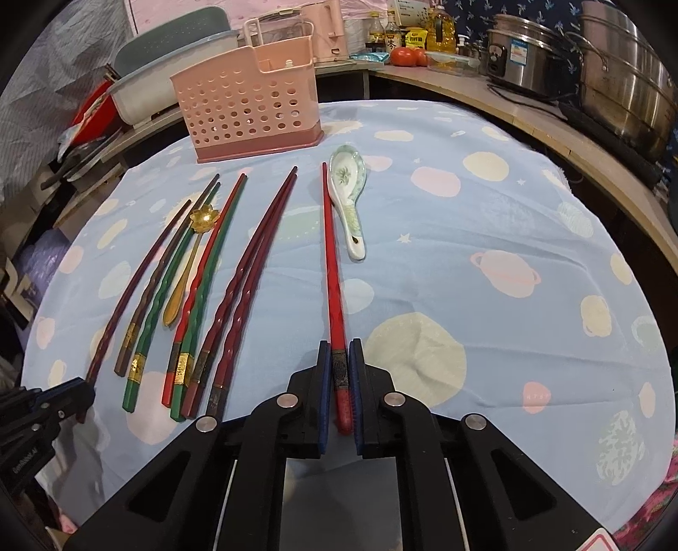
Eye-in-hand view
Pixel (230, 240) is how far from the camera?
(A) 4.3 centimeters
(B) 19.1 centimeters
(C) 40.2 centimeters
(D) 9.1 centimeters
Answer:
B
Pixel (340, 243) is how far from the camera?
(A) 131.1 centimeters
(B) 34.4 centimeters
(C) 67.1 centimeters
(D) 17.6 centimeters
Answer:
D
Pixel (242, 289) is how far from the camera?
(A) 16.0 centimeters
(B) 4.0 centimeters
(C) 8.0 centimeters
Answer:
A
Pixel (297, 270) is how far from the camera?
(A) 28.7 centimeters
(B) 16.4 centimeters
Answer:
B
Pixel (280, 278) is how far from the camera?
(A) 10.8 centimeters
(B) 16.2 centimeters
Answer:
B
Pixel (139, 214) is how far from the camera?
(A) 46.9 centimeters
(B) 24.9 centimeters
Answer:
B
